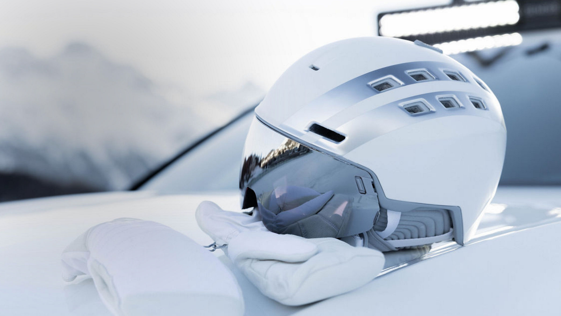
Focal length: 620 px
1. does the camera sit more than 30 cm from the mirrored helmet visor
yes
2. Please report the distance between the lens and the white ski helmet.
Maybe 64.3 cm.
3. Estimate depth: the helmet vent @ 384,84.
Depth: 67.4 cm.
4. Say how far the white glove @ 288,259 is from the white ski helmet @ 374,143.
Roughly 16.8 cm in a straight line.
